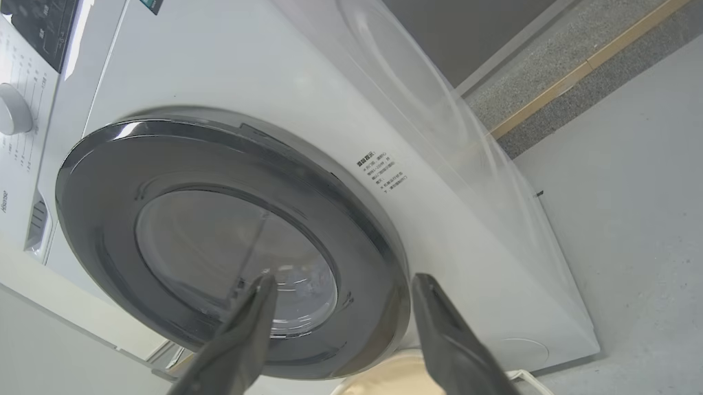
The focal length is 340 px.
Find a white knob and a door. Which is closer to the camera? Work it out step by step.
White knob: pixel (4, 109), depth ≈ 33.7 cm
Door: pixel (374, 264), depth ≈ 37.2 cm
Compare the depths: 33.7 < 37.2
Closer to the camera: white knob
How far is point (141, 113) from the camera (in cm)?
34.9
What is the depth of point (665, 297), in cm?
47.7
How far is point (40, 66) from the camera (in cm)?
30.9
